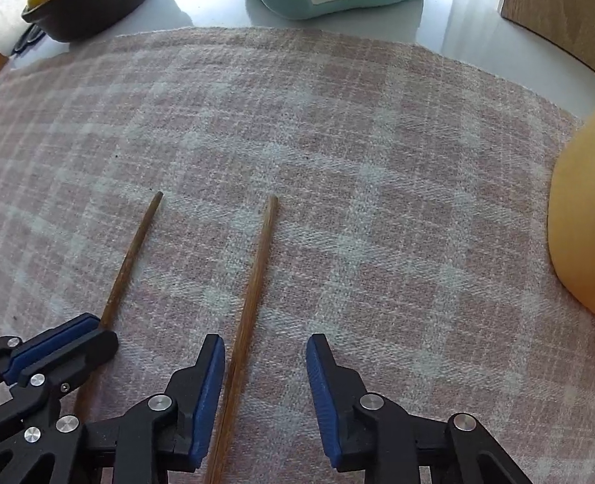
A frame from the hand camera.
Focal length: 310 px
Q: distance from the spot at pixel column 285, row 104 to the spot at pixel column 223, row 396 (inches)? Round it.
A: 6 in
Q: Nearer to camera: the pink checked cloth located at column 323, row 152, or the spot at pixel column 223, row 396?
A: the spot at pixel column 223, row 396
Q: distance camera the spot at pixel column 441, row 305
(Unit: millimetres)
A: 124 mm
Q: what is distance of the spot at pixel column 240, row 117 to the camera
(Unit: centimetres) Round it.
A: 16 cm
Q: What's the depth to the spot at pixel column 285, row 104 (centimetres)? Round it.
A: 16 cm
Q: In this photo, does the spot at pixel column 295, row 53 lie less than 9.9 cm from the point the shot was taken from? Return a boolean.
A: false
